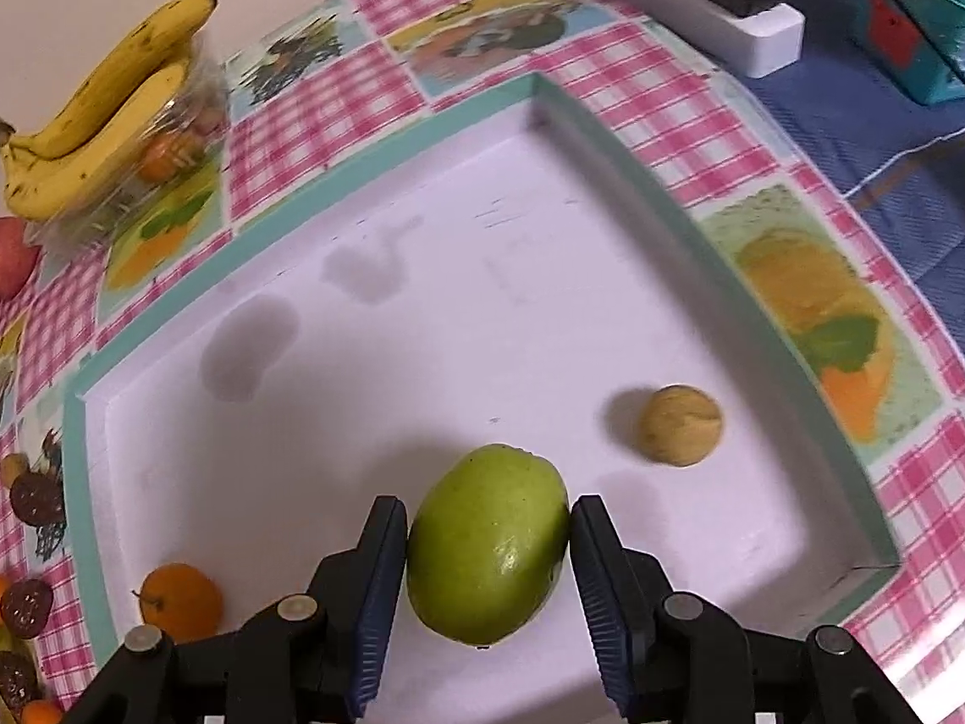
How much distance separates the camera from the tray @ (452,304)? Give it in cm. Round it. 20 cm.
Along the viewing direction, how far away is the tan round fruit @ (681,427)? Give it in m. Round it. 0.14 m.
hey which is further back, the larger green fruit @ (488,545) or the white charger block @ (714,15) The white charger block.
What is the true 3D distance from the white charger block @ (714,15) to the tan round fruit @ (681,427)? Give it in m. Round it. 0.22 m.
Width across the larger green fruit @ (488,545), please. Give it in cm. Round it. 3 cm.
